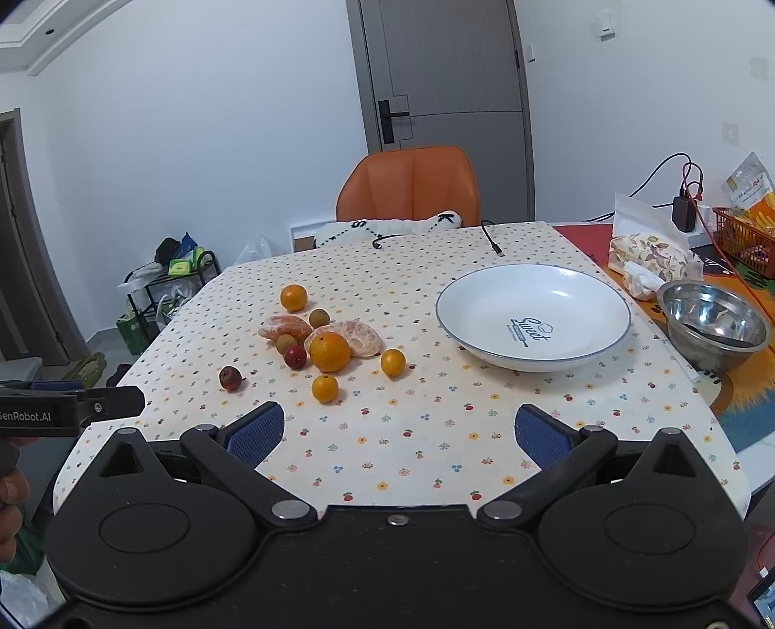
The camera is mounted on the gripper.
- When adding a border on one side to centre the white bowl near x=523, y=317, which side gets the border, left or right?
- Right.
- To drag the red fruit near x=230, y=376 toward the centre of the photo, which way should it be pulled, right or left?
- Right.
